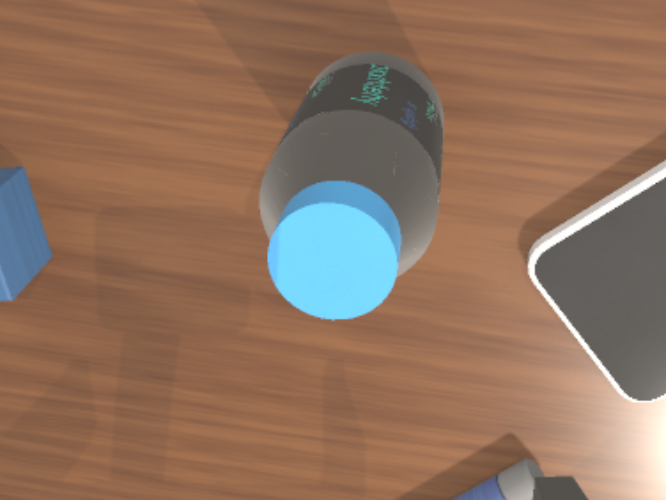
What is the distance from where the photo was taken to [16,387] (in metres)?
0.36

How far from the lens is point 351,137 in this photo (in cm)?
21.2

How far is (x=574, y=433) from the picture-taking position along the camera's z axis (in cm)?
33.0

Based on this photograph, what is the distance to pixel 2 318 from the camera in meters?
0.34

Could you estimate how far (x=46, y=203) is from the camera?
12.40 inches

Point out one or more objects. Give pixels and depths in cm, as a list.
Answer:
- bottle (353, 185): 20.2 cm

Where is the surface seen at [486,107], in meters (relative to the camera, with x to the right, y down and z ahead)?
(0.049, -0.045, 0.278)

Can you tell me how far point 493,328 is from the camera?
31.4cm

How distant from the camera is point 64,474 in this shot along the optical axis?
37.5 cm

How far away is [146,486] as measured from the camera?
372 millimetres

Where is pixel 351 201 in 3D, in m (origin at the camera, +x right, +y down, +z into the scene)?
(0.004, -0.011, 0.194)
